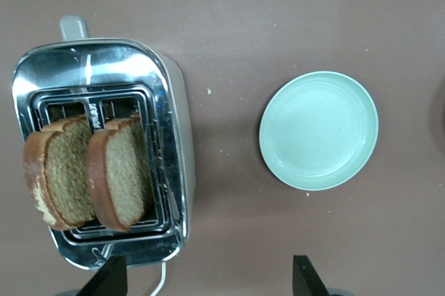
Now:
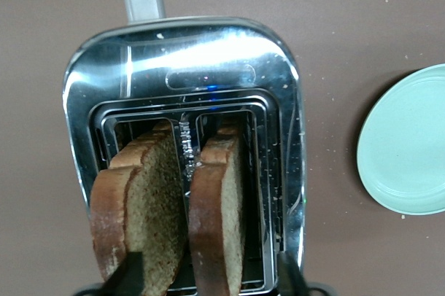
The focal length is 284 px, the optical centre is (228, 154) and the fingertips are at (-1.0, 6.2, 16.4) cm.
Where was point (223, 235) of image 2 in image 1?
[107, 170]
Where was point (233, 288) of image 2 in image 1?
[122, 211]
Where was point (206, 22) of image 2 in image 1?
[101, 42]
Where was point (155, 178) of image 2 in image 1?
[76, 143]
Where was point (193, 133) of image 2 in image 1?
[99, 111]
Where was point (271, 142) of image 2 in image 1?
[152, 118]
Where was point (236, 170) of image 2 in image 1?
[136, 139]
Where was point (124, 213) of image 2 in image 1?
[44, 155]
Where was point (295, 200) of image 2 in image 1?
[171, 158]
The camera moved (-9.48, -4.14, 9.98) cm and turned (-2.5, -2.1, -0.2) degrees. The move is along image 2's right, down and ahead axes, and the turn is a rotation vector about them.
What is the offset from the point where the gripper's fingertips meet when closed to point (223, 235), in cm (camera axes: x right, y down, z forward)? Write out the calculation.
Same point in image 1: (107, 170)
Lens distortion: small
With the camera's turn undone = (107, 170) rotated by (2.5, 2.1, 0.2) degrees = (119, 157)
Parallax in x = 119 - 223 = -104 px
Pixels from centre = 119 - 228 = -109 px
Depth = (focal length * move right - pixels from centre * move ahead) / parallax = (284 * (-9.48) - (-109) * 9.98) / (-104) = (-2692.32 - (-1087.82)) / (-104) = -1604.5 / (-104) = 15.4 cm
Right of the camera = (x - centre x) * depth / focal length = (223 - 228) * 15.4 / 284 = -0.3 cm
Down from the camera = (y - centre y) * depth / focal length = (235 - 154) * 15.4 / 284 = 4.4 cm
From the fingertips = (right, down, depth) - fingertips = (-0.3, 4.4, 15.4) - (-1.0, 6.2, 16.4) = (0.7, -1.8, -1.0) cm
Between the fingers? no
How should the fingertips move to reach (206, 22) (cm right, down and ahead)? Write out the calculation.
Same point in image 1: (101, 42)
Lens distortion: small
With the camera's turn undone = (101, 42) rotated by (2.5, 2.1, 0.2) degrees = (112, 29)
Parallax in x = 112 - 206 = -94 px
Pixels from centre = 112 - 228 = -116 px
Depth = (focal length * move right - pixels from centre * move ahead) / parallax = (284 * (-9.48) - (-116) * 9.98) / (-94) = (-2692.32 - (-1157.68)) / (-94) = -1534.64 / (-94) = 16.3 cm
Right of the camera = (x - centre x) * depth / focal length = (206 - 228) * 16.3 / 284 = -1.3 cm
Down from the camera = (y - centre y) * depth / focal length = (22 - 154) * 16.3 / 284 = -7.6 cm
From the fingertips = (right, down, depth) - fingertips = (-1.3, -7.6, 16.3) - (-1.0, 6.2, 16.4) = (-0.3, -13.8, -0.1) cm
Between the fingers? no
